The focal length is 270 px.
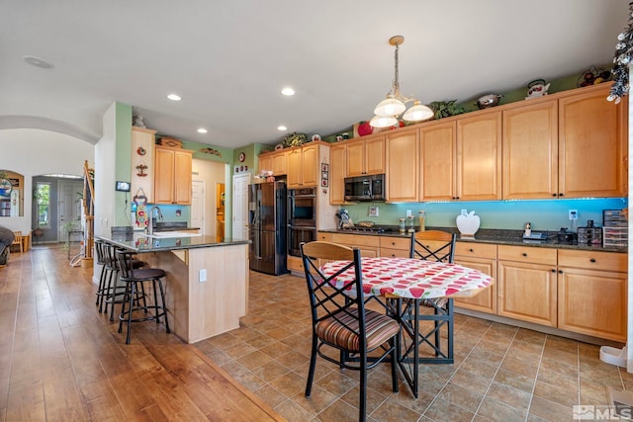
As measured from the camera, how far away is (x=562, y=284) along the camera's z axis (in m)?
2.52

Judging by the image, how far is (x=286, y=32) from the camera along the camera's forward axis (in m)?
2.26

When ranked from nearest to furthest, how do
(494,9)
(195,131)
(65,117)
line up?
(494,9)
(65,117)
(195,131)

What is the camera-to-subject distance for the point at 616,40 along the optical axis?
7.61 ft

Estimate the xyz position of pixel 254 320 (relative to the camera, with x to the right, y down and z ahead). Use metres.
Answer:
(-0.67, 1.19, 2.96)

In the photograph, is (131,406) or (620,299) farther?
(620,299)

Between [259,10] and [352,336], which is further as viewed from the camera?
[259,10]

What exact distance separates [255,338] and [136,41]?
2.84 metres

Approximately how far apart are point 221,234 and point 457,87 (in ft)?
22.8

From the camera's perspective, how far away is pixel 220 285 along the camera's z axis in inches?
104

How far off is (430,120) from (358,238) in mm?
1922

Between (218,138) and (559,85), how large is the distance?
5346mm

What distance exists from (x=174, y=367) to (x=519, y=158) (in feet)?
12.6

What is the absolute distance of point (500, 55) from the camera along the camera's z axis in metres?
2.57

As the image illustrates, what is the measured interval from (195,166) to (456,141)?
6299mm

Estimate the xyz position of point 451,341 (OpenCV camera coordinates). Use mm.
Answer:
(1033, 999, 2096)

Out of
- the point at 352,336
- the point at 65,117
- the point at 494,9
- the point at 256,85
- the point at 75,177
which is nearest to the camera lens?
the point at 352,336

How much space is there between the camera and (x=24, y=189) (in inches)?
325

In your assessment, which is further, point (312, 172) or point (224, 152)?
point (224, 152)

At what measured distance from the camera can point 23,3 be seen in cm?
196

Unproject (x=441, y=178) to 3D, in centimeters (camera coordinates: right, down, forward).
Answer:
(163, -42, 356)

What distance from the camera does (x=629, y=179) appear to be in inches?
82.2

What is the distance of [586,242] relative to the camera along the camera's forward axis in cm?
264
